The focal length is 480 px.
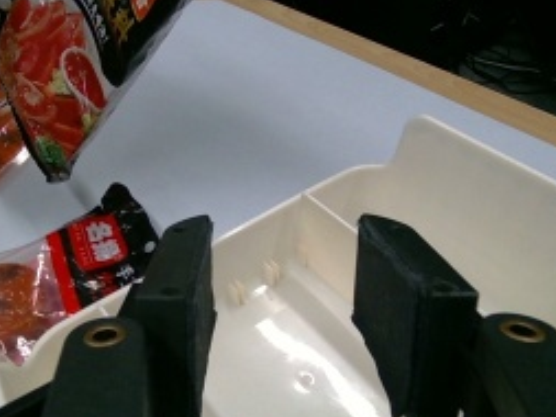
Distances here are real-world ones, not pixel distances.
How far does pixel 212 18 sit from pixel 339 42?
0.16 meters

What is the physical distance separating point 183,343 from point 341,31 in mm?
573

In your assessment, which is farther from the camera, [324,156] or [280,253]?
[324,156]

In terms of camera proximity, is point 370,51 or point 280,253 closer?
point 280,253

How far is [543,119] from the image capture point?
45.1 centimetres

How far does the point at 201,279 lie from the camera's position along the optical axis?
80mm

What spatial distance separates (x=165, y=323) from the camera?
70 mm

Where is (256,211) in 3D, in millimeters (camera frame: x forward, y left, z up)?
(340, 16, -3)

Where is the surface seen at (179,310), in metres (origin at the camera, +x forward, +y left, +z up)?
(0.070, 0.015, -0.015)

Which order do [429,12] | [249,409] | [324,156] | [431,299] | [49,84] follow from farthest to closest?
1. [429,12]
2. [324,156]
3. [49,84]
4. [249,409]
5. [431,299]

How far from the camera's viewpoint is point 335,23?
170.3 centimetres

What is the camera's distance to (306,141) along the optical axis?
40.1 centimetres

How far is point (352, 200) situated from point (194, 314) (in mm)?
235

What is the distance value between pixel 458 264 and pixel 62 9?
0.27m

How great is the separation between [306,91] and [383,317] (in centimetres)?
39.4

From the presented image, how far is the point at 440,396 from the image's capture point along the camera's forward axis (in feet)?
0.26

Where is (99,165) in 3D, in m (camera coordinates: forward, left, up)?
(0.380, 0.145, 0.035)

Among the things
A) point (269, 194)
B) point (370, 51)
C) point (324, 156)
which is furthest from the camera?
point (370, 51)

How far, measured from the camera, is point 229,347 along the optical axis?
10.04 inches

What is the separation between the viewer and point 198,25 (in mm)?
575

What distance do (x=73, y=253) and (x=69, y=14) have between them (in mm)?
141

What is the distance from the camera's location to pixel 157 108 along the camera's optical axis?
0.44 metres

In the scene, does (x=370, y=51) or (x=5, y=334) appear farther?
(x=370, y=51)
